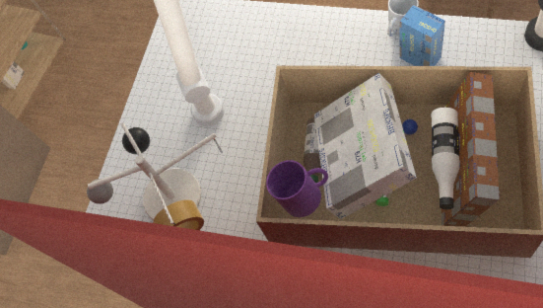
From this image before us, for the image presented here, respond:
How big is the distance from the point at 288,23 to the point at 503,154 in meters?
0.70

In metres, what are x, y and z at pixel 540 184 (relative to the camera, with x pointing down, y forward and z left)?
(0.063, 1.254, -0.562)

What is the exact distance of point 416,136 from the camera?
5.026ft

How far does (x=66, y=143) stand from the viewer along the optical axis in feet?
8.92

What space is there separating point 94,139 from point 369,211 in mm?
1601

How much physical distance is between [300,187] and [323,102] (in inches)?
12.12

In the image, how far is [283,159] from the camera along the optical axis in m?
1.57

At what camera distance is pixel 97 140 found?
2698 mm

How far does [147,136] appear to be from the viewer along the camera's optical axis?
1.51 meters

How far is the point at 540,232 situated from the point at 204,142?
2.499 feet

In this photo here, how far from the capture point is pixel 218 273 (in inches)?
50.06

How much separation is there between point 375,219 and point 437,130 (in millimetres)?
264

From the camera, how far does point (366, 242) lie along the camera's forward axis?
1388 millimetres

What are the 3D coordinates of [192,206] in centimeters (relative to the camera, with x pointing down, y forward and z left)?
(11.7, 138.9, 17.6)

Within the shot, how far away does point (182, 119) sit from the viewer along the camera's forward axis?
1.68m

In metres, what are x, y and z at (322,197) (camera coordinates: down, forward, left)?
(0.108, 1.510, -0.126)

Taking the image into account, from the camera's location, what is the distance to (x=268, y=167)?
1.40 meters
